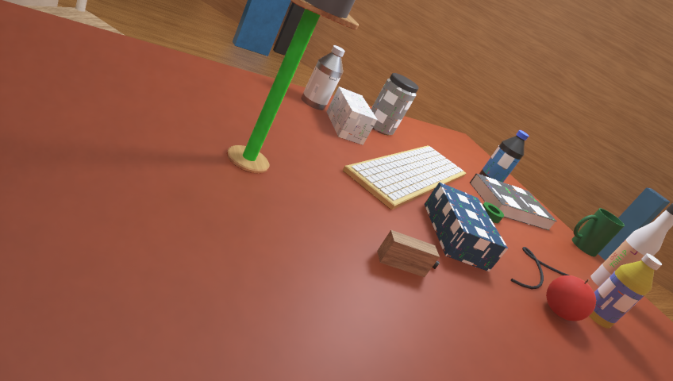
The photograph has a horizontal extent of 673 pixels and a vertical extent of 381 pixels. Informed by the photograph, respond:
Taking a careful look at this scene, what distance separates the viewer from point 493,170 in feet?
4.303

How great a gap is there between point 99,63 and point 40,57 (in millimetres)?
98

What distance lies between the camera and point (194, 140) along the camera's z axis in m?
0.787

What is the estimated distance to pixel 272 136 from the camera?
0.935 meters

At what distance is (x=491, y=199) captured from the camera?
3.830 ft

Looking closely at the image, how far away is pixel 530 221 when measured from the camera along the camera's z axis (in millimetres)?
1193

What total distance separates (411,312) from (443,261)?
0.619 ft

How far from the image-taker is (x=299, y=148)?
3.097 ft

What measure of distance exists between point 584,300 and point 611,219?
19.93 inches

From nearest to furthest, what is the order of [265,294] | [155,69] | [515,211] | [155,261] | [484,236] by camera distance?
[155,261] < [265,294] < [484,236] < [155,69] < [515,211]

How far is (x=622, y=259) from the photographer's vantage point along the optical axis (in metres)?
1.038

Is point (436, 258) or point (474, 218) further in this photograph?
point (474, 218)

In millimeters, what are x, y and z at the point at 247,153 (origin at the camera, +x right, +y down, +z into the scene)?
(-149, -62, 793)

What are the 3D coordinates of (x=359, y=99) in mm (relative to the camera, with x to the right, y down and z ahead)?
(55, -219, 1147)

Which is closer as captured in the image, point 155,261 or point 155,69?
point 155,261

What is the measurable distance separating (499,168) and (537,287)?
0.464 metres

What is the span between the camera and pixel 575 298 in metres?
0.825

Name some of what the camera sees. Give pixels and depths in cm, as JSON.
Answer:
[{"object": "bottle", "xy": [636, 246], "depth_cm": 101.9}, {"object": "mug", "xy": [596, 232], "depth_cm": 119.2}, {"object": "block", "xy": [407, 253], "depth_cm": 73.6}, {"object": "keyboard", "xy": [404, 175], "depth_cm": 103.7}]
